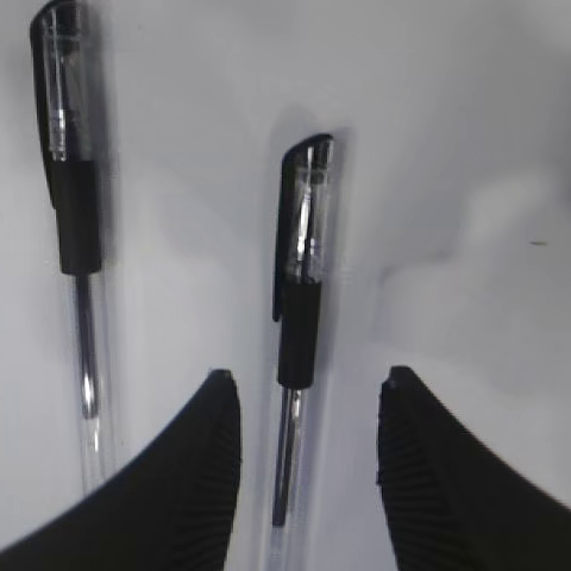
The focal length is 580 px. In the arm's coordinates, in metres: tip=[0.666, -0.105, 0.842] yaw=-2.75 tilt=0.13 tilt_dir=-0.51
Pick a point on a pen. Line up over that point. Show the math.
Pen: at (303, 196)
Where the gripper would land: (313, 313)
Error right in the image ≈ -0.003 m
Error up in the image ≈ 0.030 m
Image right, in the arm's axes = (cos(yaw), sin(yaw)) = (cos(-2.75), sin(-2.75)) = (-0.924, -0.382)
Image up, in the arm's axes = (-sin(yaw), cos(yaw)) = (0.382, -0.924)
Move = error right · image right + error up · image up = -0.003 · (-0.924, -0.382) + 0.030 · (0.382, -0.924) = (0.014, -0.027) m
New position = tip + move = (0.666, -0.105) + (0.014, -0.027) = (0.680, -0.132) m
Length of the move = √(0.014² + (-0.027)²) = 0.030 m
Lined up already (within 0.02 m)? 0.030 ≥ 0.02, so no
